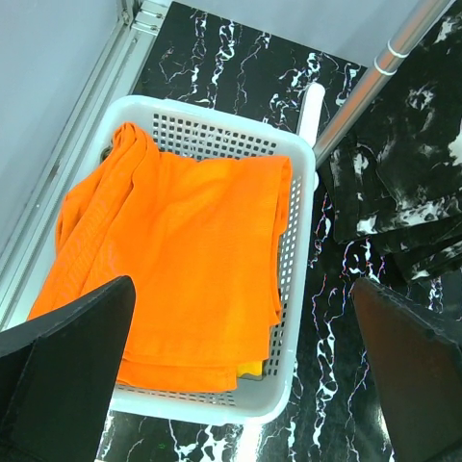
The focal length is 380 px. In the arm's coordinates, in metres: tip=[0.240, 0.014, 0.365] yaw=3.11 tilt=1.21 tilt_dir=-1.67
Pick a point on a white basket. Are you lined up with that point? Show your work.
White basket: pixel (300, 241)
Going straight down, the gripper lands at: (201, 334)
Offset right in the picture ≈ 0.108 m
Offset up in the picture ≈ 0.109 m
Picture right, in the arm's axes = (cos(yaw), sin(yaw)) = (cos(3.11), sin(3.11)) = (-1.000, 0.032)
Picture up, in the arm's axes = (-sin(yaw), cos(yaw)) = (-0.032, -1.000)
Move = offset right × picture right + offset up × picture up = 0.108 × (-1.000, 0.032) + 0.109 × (-0.032, -1.000) = (-0.111, -0.106) m
Target = tip + move = (0.240, 0.014) + (-0.111, -0.106) = (0.129, -0.092) m
Distance to move = √((-0.111)² + (-0.106)²) = 0.153 m
Lined up (within 0.02 m)? 0.153 ≥ 0.02, so no
